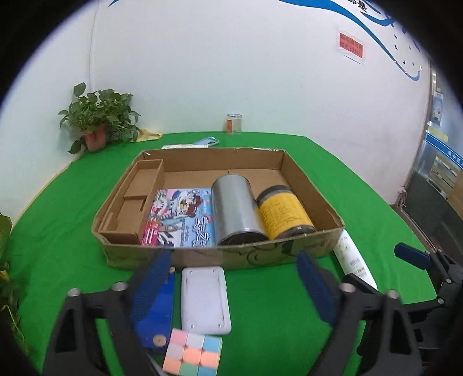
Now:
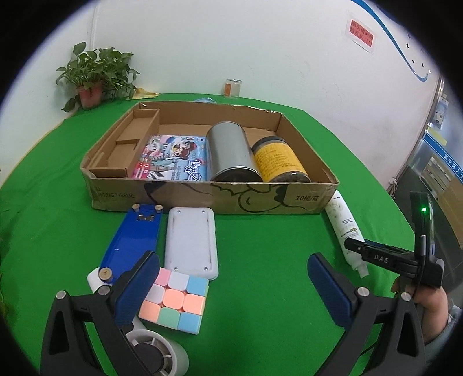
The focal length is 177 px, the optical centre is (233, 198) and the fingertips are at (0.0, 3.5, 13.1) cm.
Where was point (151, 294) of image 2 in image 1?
[172, 353]
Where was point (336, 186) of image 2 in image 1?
[343, 228]
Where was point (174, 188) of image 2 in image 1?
[184, 254]
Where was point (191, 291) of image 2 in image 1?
[207, 349]
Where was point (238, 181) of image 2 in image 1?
[245, 243]
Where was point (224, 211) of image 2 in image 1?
[235, 267]
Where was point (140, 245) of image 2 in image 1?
[158, 307]
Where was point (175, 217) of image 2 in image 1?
[188, 278]
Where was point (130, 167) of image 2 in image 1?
[140, 230]
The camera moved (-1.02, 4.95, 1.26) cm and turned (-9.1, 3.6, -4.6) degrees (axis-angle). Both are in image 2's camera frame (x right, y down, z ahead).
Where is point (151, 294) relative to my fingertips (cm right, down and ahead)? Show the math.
Match in image 1: (172, 353)
Lens distortion: too large to triangulate
Estimated depth ≈ 13.7 cm
Right of the camera ≈ -7.7 cm
Down from the camera ≈ 9.1 cm
From the fingertips = (right, down, depth) - fingertips = (-7.7, 9.1, 13.7) - (0.0, 3.5, 13.1) = (-7.7, 5.6, 0.6) cm
Between the fingers? no
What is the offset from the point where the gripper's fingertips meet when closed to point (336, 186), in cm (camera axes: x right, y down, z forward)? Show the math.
Match in image 1: (343, 228)
Lens distortion: too large to triangulate
Estimated depth ≈ 28.0 cm
Right of the camera ≈ 18.8 cm
Down from the camera ≈ -2.2 cm
From the fingertips = (right, down, depth) - fingertips = (18.8, -2.2, 28.0) - (0.0, 3.5, 13.1) = (18.8, -5.7, 14.9) cm
Between the fingers? no
